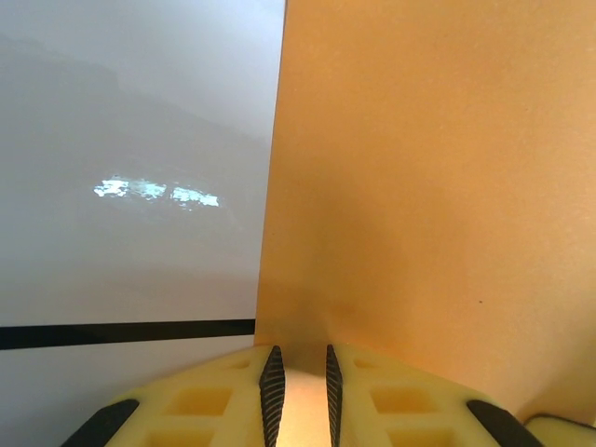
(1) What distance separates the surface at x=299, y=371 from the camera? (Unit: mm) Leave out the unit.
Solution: 94
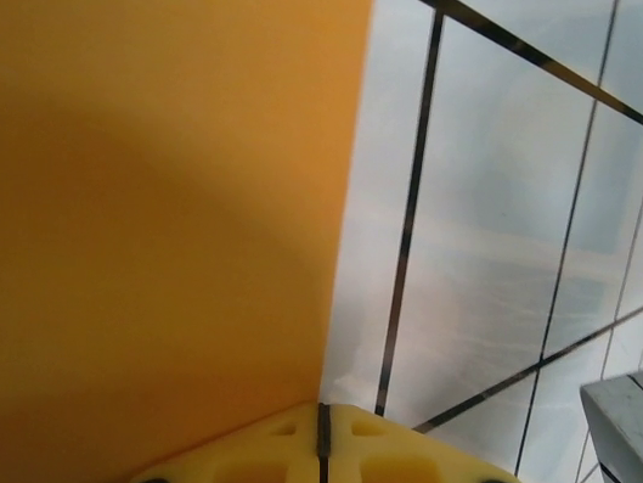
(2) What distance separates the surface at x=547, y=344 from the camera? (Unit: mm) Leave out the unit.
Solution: 184
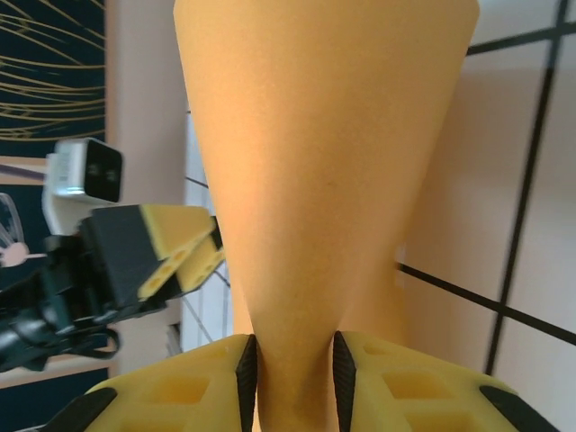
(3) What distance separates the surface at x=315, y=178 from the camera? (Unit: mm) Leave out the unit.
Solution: 87
